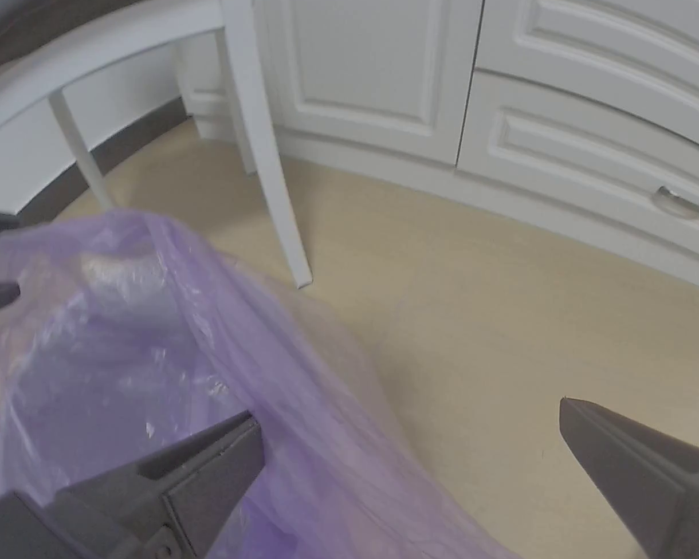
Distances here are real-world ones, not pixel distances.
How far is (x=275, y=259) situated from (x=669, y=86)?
648 millimetres

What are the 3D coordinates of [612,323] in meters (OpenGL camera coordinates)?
(0.405, -0.079, -0.348)

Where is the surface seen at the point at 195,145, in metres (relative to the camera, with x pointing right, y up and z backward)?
(-0.479, 0.387, -0.818)

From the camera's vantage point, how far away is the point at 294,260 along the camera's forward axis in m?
0.421

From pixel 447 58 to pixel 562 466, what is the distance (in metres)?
0.573

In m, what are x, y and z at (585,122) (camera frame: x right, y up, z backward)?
(0.332, 0.229, -0.306)

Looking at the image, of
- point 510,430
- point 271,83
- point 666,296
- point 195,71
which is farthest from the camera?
point 195,71

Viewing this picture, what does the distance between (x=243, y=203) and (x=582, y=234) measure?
68.1 centimetres

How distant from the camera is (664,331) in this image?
0.318 metres

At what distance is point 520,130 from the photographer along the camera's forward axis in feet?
1.229

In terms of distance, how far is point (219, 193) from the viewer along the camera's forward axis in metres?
0.643

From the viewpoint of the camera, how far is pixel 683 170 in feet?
0.811

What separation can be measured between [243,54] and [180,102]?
97.0 cm

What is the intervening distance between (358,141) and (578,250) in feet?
1.575

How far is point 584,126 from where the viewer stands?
31.0cm

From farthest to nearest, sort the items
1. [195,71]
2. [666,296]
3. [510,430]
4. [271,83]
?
[195,71] → [271,83] → [666,296] → [510,430]

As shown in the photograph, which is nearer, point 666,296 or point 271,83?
point 666,296

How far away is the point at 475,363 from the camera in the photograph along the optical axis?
1.163ft

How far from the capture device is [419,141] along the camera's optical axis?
1.608 ft

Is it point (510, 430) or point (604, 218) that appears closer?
point (510, 430)

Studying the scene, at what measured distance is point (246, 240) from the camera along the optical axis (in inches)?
21.23

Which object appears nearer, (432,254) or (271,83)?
(432,254)

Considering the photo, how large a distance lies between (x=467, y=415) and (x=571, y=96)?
45.5 centimetres
